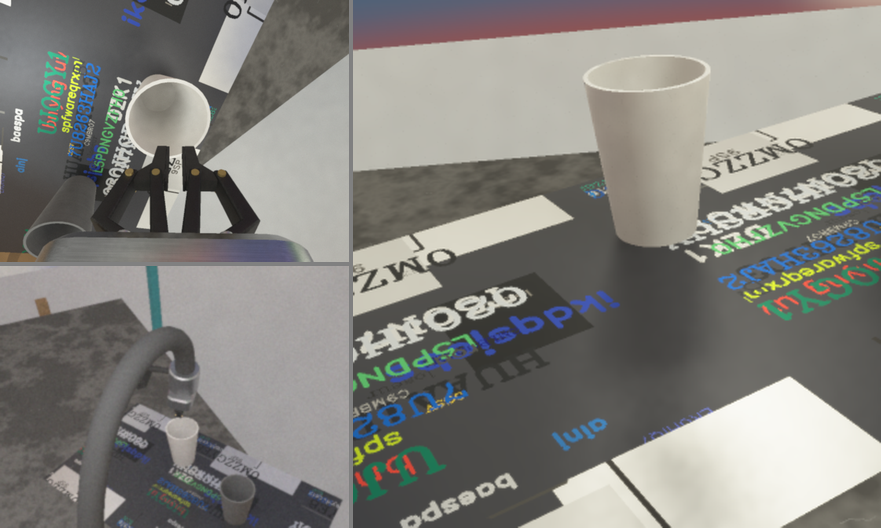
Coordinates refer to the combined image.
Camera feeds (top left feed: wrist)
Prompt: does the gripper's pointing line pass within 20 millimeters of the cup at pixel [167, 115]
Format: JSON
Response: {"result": false}

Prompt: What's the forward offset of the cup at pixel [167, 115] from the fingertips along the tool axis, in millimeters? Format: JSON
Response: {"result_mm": 134}

